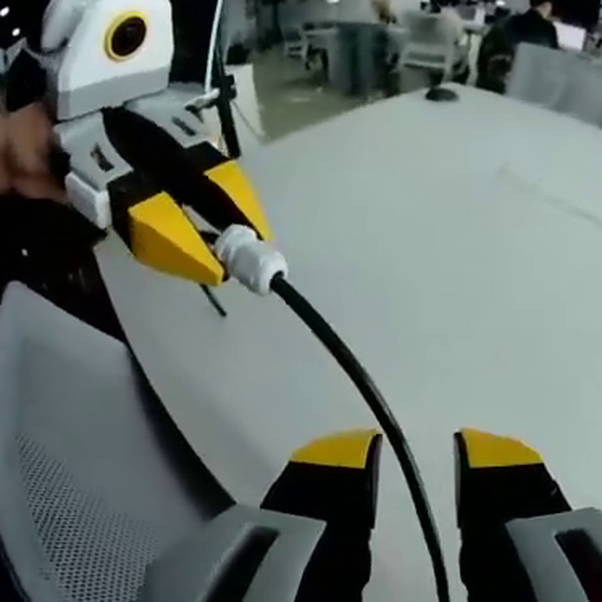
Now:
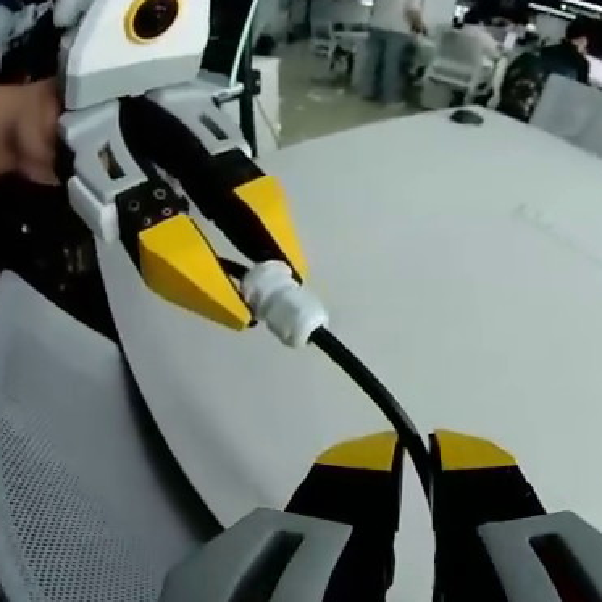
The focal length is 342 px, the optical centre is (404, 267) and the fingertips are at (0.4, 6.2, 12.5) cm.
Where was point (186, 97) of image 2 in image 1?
[159, 104]
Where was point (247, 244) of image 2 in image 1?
[219, 219]
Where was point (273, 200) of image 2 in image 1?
[239, 179]
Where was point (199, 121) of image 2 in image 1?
[172, 123]
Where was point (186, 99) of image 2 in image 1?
[159, 106]
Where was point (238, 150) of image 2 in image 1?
[206, 143]
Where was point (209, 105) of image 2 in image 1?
[180, 110]
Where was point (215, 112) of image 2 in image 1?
[186, 114]
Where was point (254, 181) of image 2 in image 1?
[221, 165]
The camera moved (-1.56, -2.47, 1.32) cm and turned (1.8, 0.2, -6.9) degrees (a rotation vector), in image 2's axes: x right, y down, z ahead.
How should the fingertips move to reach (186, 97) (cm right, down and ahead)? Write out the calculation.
Match in image 1: (159, 104)
Lens distortion: too large to triangulate
Depth by eye ≈ 13.3 cm
Right of the camera ≈ -11.2 cm
Down from the camera ≈ -8.7 cm
Offset = (right, down, depth) - fingertips = (-11.2, -8.7, 13.3) - (0.4, 6.2, 12.5) = (-11.6, -14.9, 0.8) cm
Between the fingers? no
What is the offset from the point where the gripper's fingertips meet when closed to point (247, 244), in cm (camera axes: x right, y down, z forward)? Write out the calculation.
Match in image 1: (219, 219)
Lens distortion: too large to triangulate
Depth by eye ≈ 13.2 cm
Right of the camera ≈ -6.5 cm
Down from the camera ≈ -0.9 cm
Offset = (right, down, depth) - fingertips = (-6.5, -0.9, 13.2) - (0.4, 6.2, 12.5) = (-6.9, -7.1, 0.7) cm
Between the fingers? no
